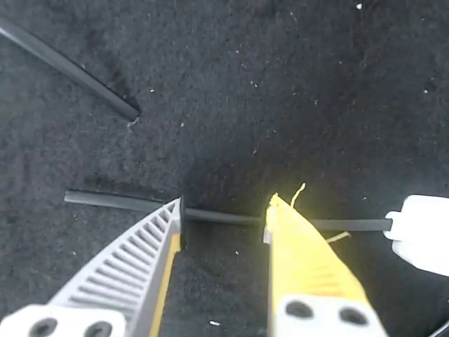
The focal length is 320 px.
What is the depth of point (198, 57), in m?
0.132
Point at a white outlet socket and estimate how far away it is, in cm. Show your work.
Pixel: (423, 231)
Endpoints: (416, 195), (416, 267)
Apparent span = 267 - 195 = 72 px
Real span ≈ 3.0 cm
Distance = focal length * real span / apparent span = 320 * 3.0 / 72 = 13.3 cm
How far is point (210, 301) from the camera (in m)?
0.141
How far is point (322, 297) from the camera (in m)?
0.077
